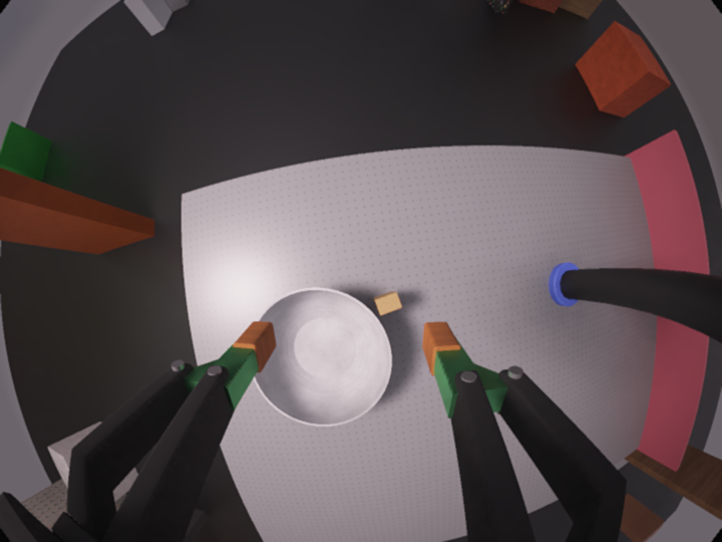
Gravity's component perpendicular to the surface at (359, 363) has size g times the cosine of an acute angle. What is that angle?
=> 34 deg
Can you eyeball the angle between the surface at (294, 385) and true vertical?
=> 44 deg
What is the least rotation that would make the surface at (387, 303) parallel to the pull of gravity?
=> 89 deg
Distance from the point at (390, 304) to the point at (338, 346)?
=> 5.3 inches
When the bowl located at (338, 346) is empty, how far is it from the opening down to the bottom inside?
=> 3.2 inches
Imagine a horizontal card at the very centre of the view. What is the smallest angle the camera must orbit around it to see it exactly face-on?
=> 3 deg
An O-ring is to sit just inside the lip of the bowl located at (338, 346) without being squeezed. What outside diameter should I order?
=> 8.3 inches
